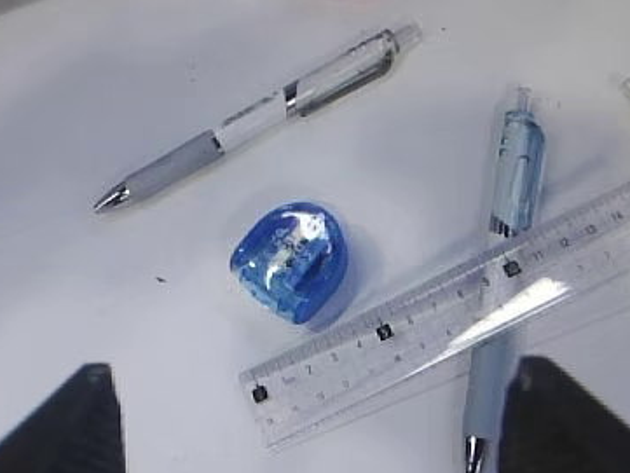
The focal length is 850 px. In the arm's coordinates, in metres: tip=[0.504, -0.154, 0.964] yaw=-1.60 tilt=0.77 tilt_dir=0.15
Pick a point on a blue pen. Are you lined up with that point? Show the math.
Blue pen: pixel (522, 137)
Going straight down, the gripper lands at: (384, 446)
Gap right in the image ≈ 0.056 m
Gap up in the image ≈ 0.111 m
Image right, in the arm's axes = (cos(yaw), sin(yaw)) = (cos(-1.60), sin(-1.60)) = (-0.029, -1.000)
Image up, in the arm's axes = (-sin(yaw), cos(yaw)) = (1.000, -0.029)
Move = gap right · image right + gap up · image up = 0.056 · (-0.029, -1.000) + 0.111 · (1.000, -0.029) = (0.109, -0.059) m
Target = tip + move = (0.504, -0.154) + (0.109, -0.059) = (0.613, -0.213) m
Distance to move = √(0.109² + (-0.059)²) = 0.124 m
Lined up (within 0.02 m)? 0.124 ≥ 0.02, so no
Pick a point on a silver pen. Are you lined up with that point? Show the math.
Silver pen: pixel (367, 61)
Going straight down, the gripper lands at: (384, 446)
Gap right in the image ≈ -0.001 m
Gap up in the image ≈ 0.150 m
Image right, in the arm's axes = (cos(yaw), sin(yaw)) = (cos(-1.60), sin(-1.60)) = (-0.029, -1.000)
Image up, in the arm's axes = (-sin(yaw), cos(yaw)) = (1.000, -0.029)
Move = gap right · image right + gap up · image up = -0.001 · (-0.029, -1.000) + 0.150 · (1.000, -0.029) = (0.150, -0.003) m
Target = tip + move = (0.504, -0.154) + (0.150, -0.003) = (0.654, -0.157) m
Distance to move = √(0.150² + (-0.003)²) = 0.150 m
Lined up (within 0.02 m)? 0.150 ≥ 0.02, so no
